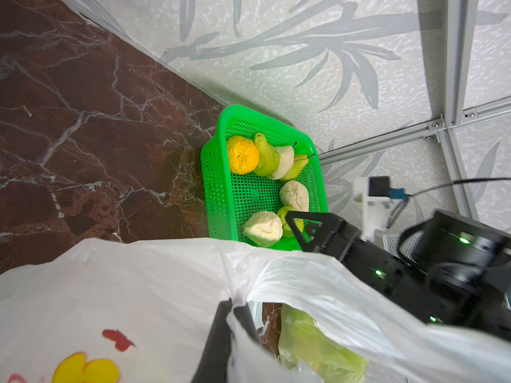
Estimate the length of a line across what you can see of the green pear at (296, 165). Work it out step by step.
Physical span ≈ 7.5 cm
Edge pixels: (288, 180), (304, 154)
Span in the image = √((304 - 288)² + (180 - 154)²) = 31 px
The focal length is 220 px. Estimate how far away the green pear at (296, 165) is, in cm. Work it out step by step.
Distance from the camera = focal length × physical span / span in the image = 220 × 7.5 / 31 = 53.2 cm
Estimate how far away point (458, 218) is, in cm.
21.2
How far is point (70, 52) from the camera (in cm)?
27.6
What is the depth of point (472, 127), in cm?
54.7
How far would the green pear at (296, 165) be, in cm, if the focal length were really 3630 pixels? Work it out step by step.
Distance from the camera = focal length × physical span / span in the image = 3630 × 7.5 / 31 = 878.2 cm
